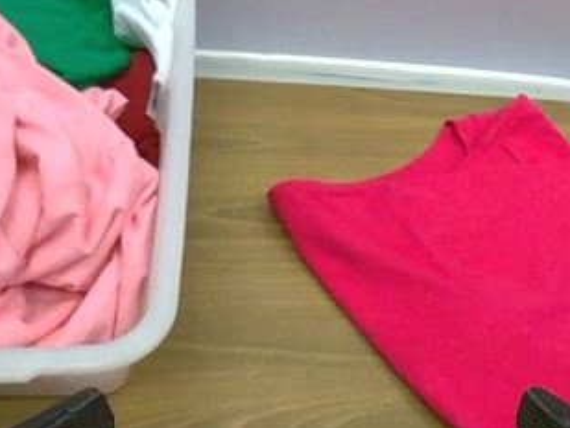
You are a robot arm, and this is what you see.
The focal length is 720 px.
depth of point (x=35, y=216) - 370mm
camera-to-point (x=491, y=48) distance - 636mm
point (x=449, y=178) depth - 549mm
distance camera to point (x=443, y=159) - 567mm
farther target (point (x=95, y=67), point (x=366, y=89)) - Point (x=366, y=89)
